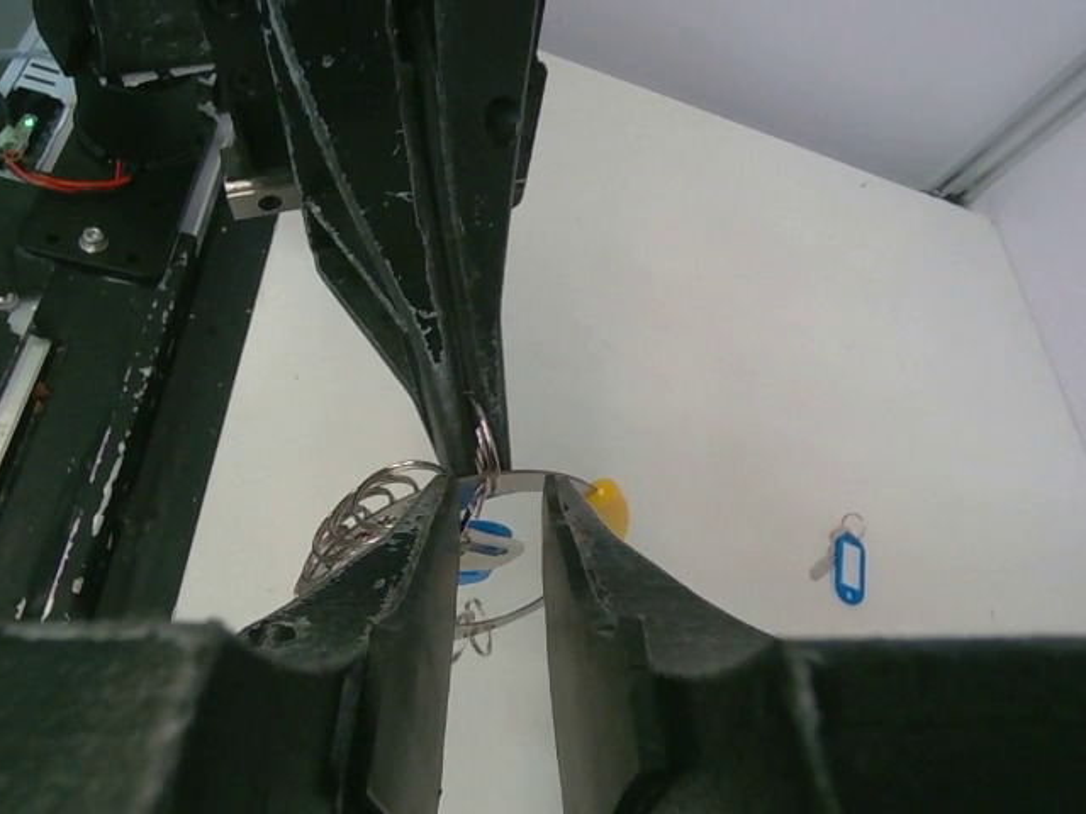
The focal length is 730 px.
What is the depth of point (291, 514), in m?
0.368
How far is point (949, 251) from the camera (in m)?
0.714
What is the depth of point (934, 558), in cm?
51.2
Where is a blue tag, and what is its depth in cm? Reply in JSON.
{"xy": [849, 555], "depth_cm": 48.2}
